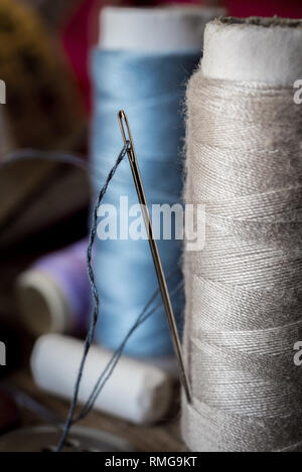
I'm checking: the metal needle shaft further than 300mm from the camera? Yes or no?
no
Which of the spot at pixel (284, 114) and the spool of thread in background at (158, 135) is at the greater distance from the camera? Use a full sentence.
Depth comparison of the spot at pixel (284, 114) and the spool of thread in background at (158, 135): the farther is the spool of thread in background at (158, 135).
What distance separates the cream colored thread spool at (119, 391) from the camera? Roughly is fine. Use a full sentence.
Looking through the camera, the cream colored thread spool at (119, 391) is about 191mm away.
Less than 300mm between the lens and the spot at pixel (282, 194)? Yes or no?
yes
